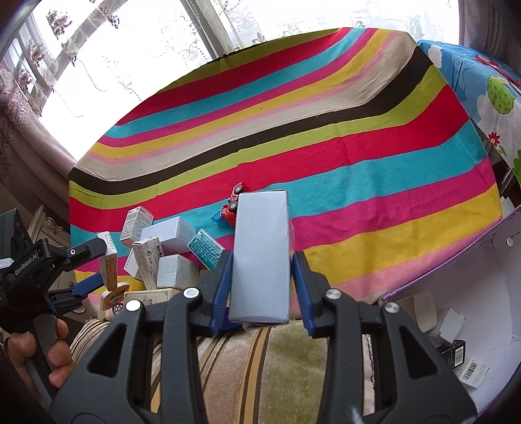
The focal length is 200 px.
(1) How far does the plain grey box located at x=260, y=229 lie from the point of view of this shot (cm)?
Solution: ~12.1 cm
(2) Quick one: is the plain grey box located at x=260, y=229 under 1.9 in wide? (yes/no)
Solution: Yes
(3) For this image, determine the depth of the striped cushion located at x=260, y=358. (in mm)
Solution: ~127 mm
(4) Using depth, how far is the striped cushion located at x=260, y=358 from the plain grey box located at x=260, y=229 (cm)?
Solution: ~11.2 cm
